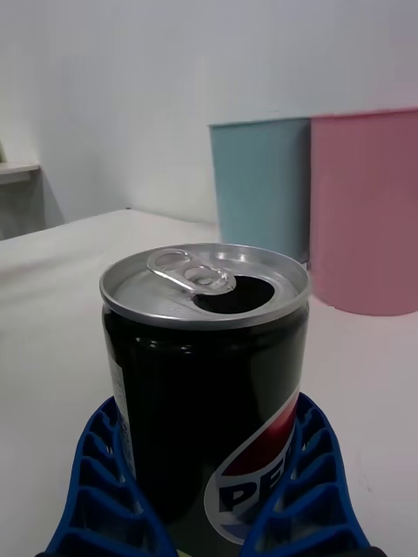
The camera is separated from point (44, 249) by 757 mm.
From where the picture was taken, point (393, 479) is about 224 mm away.
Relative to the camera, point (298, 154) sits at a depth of 438 mm.
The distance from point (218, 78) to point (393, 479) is 664 mm.
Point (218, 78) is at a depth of 636 mm.
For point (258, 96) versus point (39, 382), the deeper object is point (258, 96).
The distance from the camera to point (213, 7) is 589 mm.
